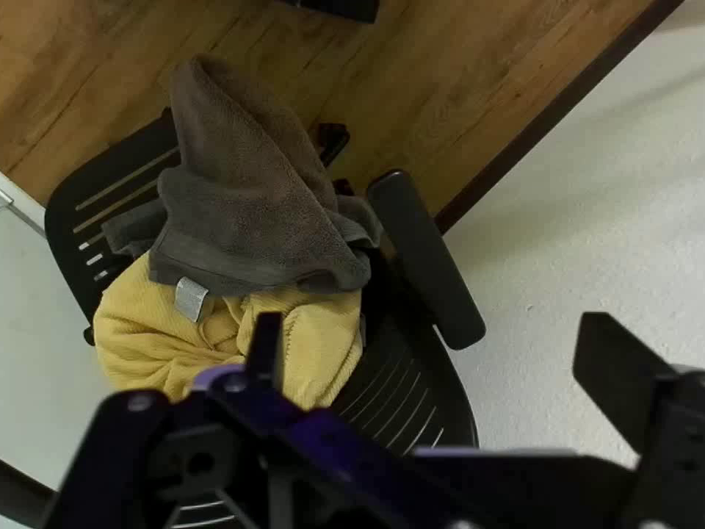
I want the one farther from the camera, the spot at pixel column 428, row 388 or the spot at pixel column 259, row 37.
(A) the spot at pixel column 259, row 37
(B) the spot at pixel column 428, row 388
A
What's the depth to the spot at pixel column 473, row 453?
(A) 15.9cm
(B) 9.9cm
B
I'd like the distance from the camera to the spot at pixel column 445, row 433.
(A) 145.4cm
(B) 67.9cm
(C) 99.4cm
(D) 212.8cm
B
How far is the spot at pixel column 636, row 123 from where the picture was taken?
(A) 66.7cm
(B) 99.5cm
B
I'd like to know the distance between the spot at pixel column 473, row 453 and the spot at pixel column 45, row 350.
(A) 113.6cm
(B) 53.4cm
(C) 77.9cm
A
